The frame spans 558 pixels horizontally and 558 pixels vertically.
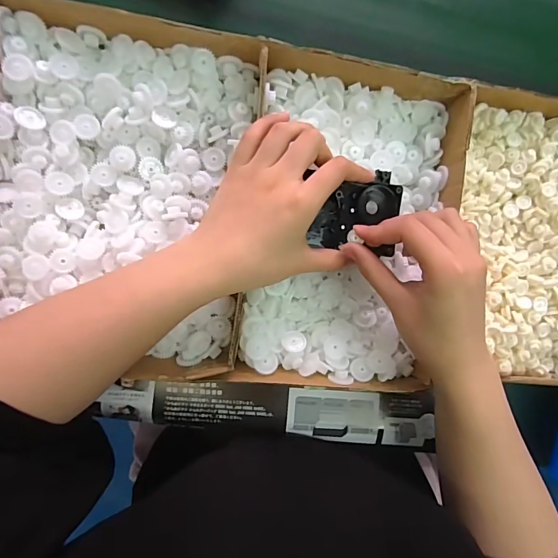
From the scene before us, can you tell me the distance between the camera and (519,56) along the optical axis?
395 millimetres

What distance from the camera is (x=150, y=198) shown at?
1.151ft

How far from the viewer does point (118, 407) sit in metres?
0.367

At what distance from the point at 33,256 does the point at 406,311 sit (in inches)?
11.35

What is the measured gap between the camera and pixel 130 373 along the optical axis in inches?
12.95

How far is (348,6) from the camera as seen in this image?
0.383 metres

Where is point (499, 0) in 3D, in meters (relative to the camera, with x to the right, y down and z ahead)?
(0.218, -0.274, 0.398)

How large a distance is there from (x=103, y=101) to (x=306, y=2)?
20.7 centimetres

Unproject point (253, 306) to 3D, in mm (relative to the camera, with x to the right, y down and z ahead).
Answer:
(-21, 24, 348)

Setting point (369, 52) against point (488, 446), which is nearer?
point (488, 446)

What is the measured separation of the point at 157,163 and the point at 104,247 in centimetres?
8.2

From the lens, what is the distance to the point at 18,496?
29.6 centimetres

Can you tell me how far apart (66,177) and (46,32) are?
0.106 meters

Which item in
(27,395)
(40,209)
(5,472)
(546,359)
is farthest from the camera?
(546,359)

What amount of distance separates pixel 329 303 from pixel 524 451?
196mm

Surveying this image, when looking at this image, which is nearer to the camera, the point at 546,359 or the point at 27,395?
the point at 27,395

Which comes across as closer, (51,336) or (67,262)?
(51,336)

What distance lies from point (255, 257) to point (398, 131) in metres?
0.183

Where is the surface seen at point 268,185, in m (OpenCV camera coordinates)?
(-0.007, -0.067, 0.297)

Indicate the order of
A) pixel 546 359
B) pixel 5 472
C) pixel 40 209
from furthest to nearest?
pixel 546 359
pixel 40 209
pixel 5 472

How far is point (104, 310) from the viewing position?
10.86 inches

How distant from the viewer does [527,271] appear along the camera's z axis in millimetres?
364

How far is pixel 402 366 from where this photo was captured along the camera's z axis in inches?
14.12
